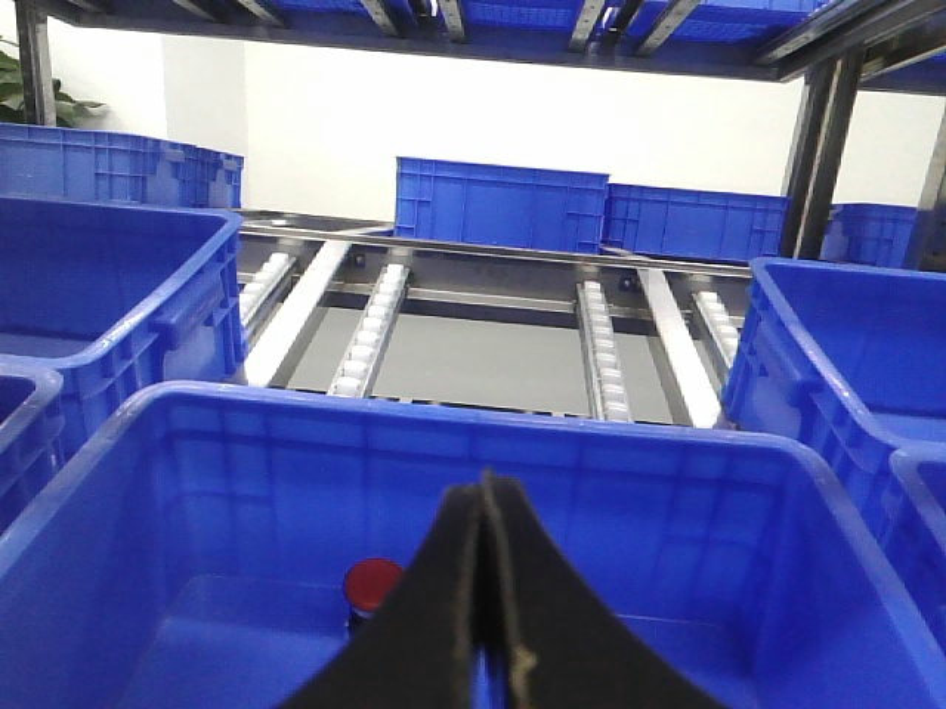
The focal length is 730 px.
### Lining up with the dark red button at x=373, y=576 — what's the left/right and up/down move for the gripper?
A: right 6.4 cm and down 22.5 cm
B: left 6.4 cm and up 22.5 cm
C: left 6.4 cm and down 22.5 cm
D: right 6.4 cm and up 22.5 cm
C

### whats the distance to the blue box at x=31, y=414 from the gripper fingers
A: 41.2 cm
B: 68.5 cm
A

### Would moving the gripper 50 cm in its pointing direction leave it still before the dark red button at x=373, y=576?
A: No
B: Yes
A

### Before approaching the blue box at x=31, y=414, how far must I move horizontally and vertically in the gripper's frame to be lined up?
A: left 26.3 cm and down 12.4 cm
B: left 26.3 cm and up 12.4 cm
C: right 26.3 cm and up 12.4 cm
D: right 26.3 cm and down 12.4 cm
A

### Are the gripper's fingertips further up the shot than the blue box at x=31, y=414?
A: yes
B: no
B

